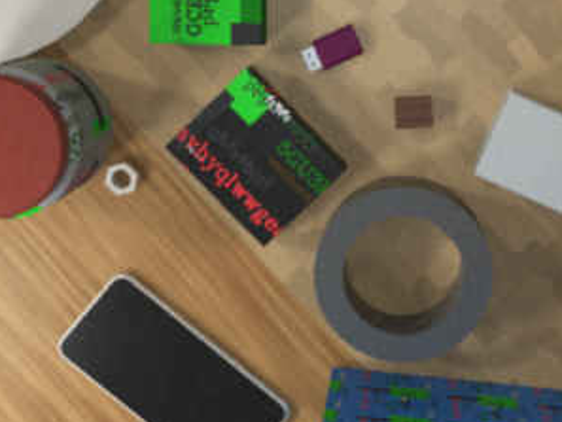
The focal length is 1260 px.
### Distance from camera to the block located at (413, 112): does it exceed 110 centimetres? (yes/no)
No

### Estimate the camera's range to the spot at (229, 351). Answer in cm. Tell me briefly.
Around 85.6 centimetres.

### Find the distance between the spot at (383, 186) and the camera. Answer in cm. Answer in a sentence.
The camera is 78.8 centimetres from the spot at (383, 186).

### Distance of the spot at (385, 388) from the lens, in cm? Answer in a sentence.
The depth is 80.9 centimetres.

### For this image, determine the depth of the spot at (184, 80). Answer in cm. Answer in a sentence.
It's roughly 82.5 centimetres from the lens.

### How far away does the spot at (21, 178) sit from the point where this was shot, in cm? Tell me briefly.
Depth: 72.9 centimetres.

### From this vantage point, how far off is the spot at (35, 50), in cm? Tell me briefly.
81.5 centimetres, roughly.

### how far is the spot at (184, 80) from the block located at (413, 112) in real life
Answer in cm. Tell me briefly.
Just about 15.0 centimetres.

